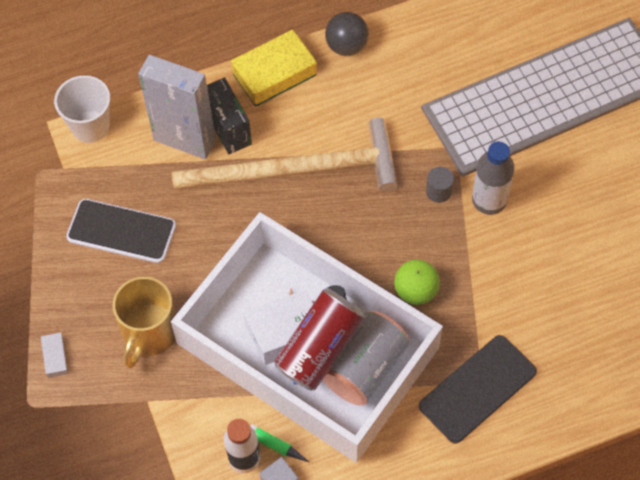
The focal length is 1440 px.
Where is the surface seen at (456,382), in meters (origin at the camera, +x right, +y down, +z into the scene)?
(0.184, 0.192, 1.948)

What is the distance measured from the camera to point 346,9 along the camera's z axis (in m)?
3.16

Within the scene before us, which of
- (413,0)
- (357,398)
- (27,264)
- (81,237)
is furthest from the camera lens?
(27,264)

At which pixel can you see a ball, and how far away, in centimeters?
[346,34], 214.1 centimeters

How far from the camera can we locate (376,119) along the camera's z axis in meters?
2.11

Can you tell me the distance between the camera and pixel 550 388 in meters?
1.95

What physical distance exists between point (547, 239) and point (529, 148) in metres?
0.15

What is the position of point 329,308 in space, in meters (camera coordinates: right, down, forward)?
(0.012, 0.088, 1.846)

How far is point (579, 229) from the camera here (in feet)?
6.75

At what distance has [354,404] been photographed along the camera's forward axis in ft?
6.32

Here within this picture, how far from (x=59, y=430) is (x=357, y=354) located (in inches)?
40.29

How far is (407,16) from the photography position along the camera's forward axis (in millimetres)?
2227

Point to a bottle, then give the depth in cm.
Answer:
(493, 179), 198.1 cm

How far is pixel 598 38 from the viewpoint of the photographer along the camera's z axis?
2186mm

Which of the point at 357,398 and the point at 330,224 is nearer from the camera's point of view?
the point at 357,398

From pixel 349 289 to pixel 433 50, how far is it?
1.426 ft

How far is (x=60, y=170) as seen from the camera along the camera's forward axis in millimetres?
2113

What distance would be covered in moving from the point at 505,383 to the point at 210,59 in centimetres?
138.6

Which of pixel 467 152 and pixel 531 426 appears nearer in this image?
pixel 531 426
